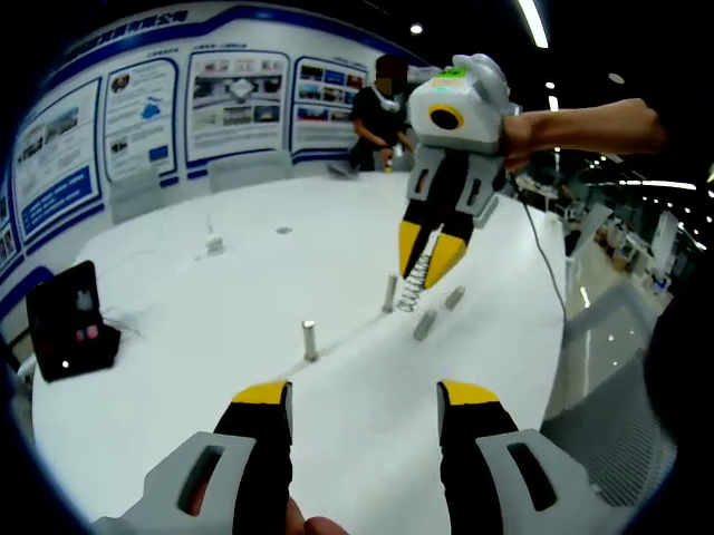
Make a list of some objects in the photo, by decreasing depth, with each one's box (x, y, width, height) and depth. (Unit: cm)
- wall poster: [291, 58, 77, 96]; 189.8 cm
- gray mesh chair: [208, 150, 84, 43]; 91.4 cm
- silver metal cylinder: [445, 285, 20, 26]; 35.8 cm
- silver metal cylinder: [382, 274, 15, 39]; 32.4 cm
- silver metal cylinder: [413, 309, 24, 32]; 30.1 cm
- silver metal cylinder: [302, 320, 17, 42]; 21.7 cm

